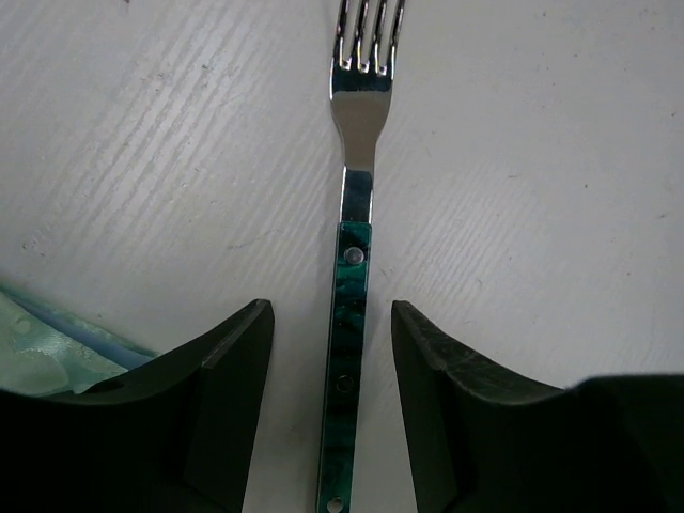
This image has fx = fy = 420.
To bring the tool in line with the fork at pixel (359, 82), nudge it right.
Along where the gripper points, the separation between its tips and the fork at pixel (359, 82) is 5.9 cm.
